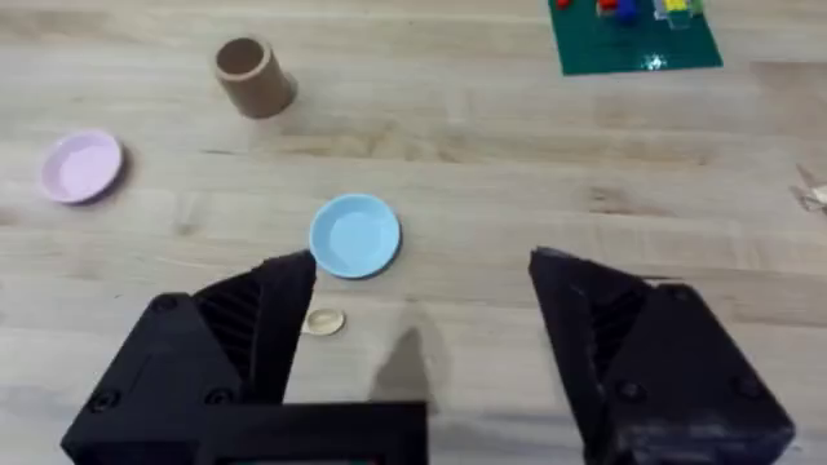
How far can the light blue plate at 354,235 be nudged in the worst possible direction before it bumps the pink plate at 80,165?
199 millimetres
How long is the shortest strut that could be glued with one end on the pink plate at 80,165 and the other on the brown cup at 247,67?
115 millimetres
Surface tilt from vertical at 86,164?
85 deg
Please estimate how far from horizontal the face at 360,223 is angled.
4 deg
